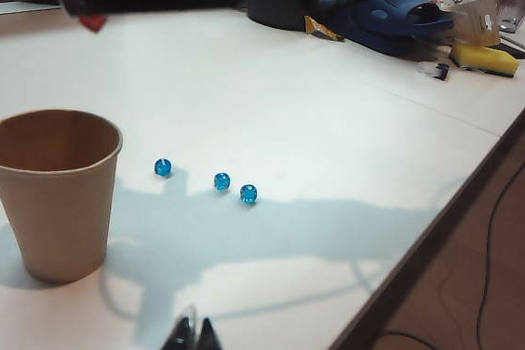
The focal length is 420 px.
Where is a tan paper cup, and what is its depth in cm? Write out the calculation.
Position in the image: (47, 160)
Opposite edges: (35, 112), (100, 263)
Apparent size = √((100 - 35)² + (263 - 112)²) = 164 px
Actual size ≈ 10.8 cm
Distance from the camera = focal length × actual size / apparent size = 420 × 10.8 / 164 = 27.7 cm
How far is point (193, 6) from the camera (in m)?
0.19
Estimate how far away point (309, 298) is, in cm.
29.4
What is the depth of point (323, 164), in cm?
44.7
